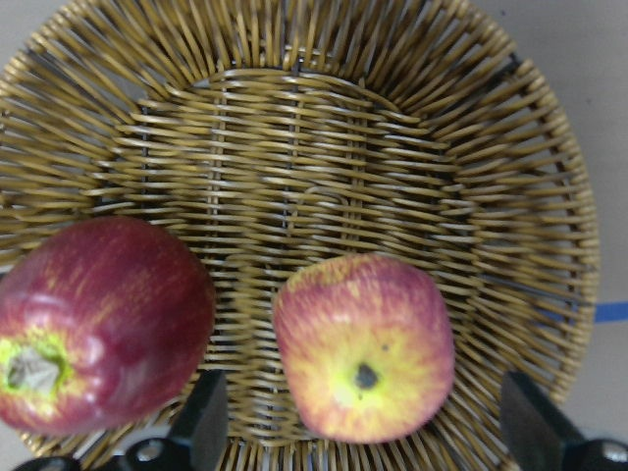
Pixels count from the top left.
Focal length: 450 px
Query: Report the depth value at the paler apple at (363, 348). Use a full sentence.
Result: From the viewpoint of this photo, the paler apple at (363, 348) is 144 millimetres away.
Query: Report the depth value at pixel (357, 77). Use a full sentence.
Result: From the viewpoint of this photo, pixel (357, 77) is 195 millimetres away.
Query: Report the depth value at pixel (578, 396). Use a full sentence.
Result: From the viewpoint of this photo, pixel (578, 396) is 224 millimetres away.
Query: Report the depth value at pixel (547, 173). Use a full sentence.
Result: From the viewpoint of this photo, pixel (547, 173) is 175 millimetres away.
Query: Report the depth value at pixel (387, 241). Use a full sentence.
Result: From the viewpoint of this photo, pixel (387, 241) is 207 millimetres away.
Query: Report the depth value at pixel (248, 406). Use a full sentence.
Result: From the viewpoint of this photo, pixel (248, 406) is 219 millimetres away.
